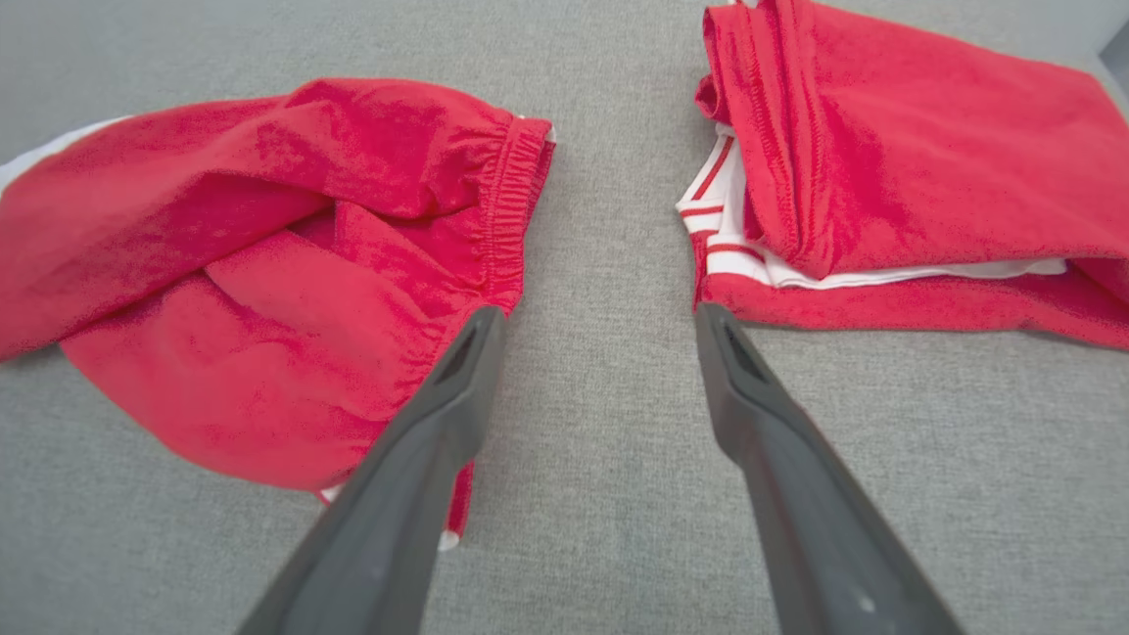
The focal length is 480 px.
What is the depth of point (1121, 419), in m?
0.176
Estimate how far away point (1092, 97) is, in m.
0.234
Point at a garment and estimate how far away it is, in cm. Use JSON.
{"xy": [252, 249], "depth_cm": 20.1}
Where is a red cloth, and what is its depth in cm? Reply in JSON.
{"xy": [939, 152], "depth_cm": 19.9}
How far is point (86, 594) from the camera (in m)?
0.179
